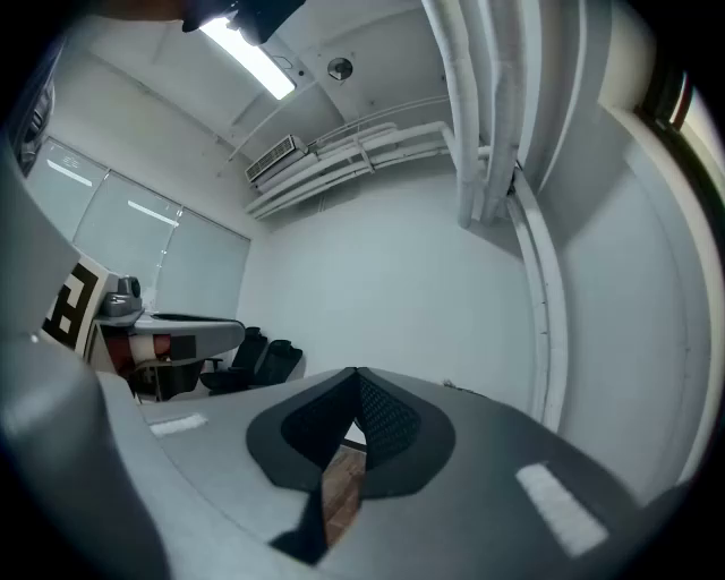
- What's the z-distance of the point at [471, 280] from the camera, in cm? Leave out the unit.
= 113.2
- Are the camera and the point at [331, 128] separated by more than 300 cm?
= No.
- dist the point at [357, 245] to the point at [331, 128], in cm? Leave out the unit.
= 133.9
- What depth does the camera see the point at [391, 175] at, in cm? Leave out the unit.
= 165.8
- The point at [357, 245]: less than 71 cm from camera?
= No.
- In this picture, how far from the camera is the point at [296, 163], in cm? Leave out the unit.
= 150.8
